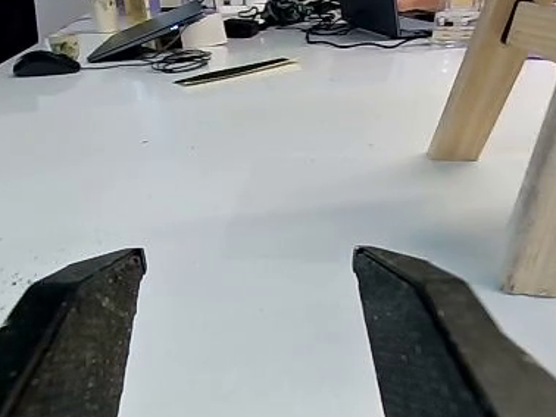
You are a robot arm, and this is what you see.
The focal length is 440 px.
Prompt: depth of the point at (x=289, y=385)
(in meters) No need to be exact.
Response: ~0.19 meters

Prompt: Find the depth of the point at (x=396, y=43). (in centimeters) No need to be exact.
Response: ~93 centimeters

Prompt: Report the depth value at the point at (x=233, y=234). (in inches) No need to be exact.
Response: ~12 inches

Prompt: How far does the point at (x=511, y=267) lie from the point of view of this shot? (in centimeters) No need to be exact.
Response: ~24 centimeters

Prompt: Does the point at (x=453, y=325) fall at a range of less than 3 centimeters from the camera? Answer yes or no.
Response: No

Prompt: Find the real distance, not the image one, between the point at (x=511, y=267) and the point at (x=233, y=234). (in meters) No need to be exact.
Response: ~0.16 meters

